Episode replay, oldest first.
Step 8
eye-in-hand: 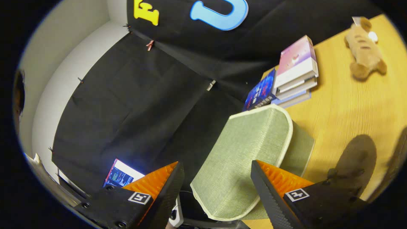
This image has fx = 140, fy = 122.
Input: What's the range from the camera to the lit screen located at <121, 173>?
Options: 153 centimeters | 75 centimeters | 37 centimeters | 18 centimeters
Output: 75 centimeters
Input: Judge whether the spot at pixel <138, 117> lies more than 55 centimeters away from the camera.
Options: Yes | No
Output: Yes
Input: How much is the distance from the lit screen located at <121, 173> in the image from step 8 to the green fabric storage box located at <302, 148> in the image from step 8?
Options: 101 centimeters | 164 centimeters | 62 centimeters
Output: 101 centimeters
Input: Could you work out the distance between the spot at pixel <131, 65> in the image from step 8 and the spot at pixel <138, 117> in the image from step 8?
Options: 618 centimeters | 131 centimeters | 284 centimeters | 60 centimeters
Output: 60 centimeters
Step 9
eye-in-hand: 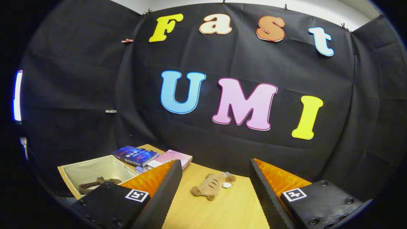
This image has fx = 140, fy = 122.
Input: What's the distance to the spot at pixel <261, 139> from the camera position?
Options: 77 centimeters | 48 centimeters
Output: 77 centimeters
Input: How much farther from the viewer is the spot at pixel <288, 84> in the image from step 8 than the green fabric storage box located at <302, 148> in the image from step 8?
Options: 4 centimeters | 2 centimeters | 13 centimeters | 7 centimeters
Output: 13 centimeters
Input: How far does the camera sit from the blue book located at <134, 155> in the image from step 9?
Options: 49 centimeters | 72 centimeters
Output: 72 centimeters
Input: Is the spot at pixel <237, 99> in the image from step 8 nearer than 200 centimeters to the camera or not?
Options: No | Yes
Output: Yes
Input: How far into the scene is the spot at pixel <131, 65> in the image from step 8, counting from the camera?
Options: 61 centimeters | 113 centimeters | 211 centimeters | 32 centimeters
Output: 113 centimeters
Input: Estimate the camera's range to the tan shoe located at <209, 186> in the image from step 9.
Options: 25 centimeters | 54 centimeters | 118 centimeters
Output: 54 centimeters
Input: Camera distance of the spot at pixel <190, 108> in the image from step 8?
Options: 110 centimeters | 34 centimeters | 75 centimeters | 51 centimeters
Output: 110 centimeters
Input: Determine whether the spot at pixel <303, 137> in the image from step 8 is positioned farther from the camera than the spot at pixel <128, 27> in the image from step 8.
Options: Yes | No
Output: No
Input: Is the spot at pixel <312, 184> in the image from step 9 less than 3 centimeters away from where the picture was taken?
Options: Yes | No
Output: No
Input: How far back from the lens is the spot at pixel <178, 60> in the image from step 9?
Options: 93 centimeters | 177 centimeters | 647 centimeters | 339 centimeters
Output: 93 centimeters
